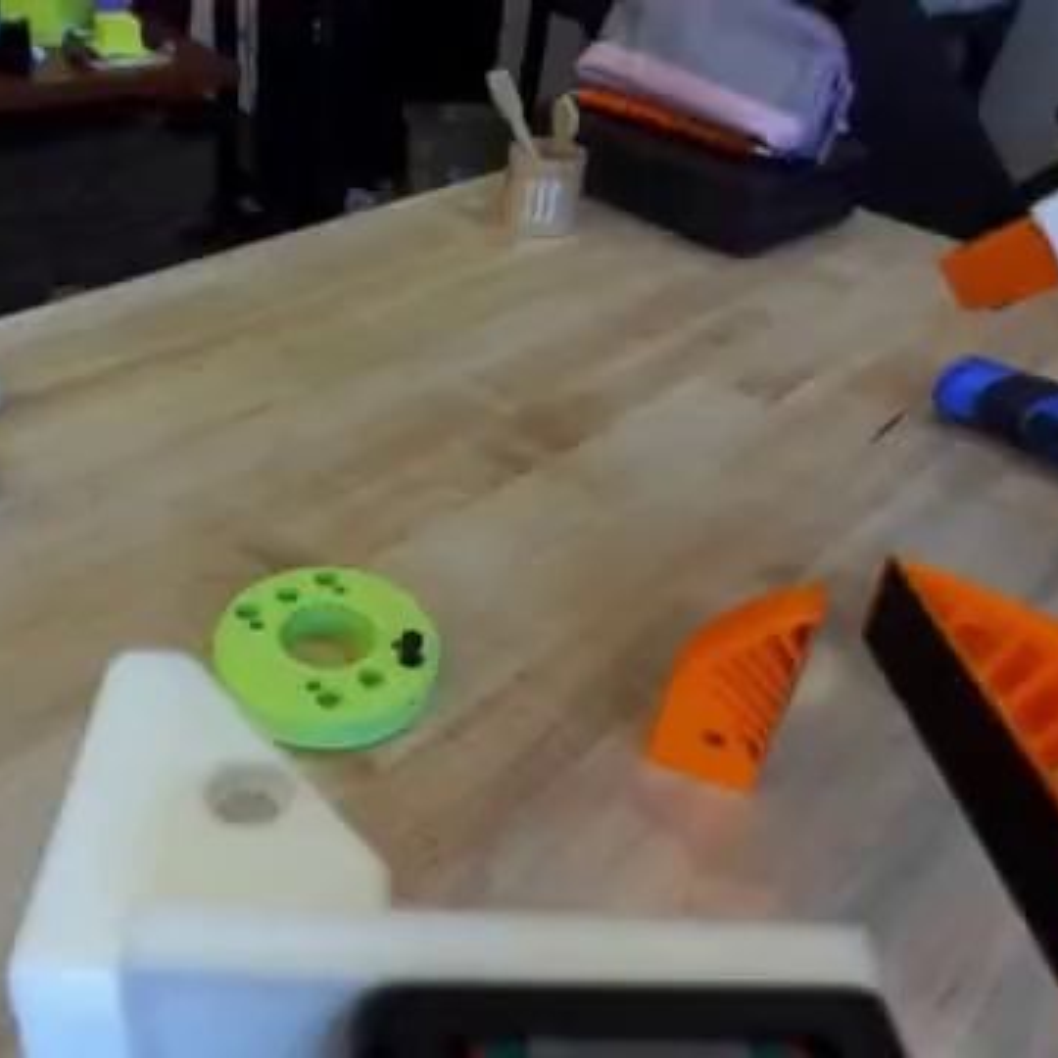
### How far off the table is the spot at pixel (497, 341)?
It's 0 mm up.

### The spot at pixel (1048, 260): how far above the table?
It's 192 mm up.

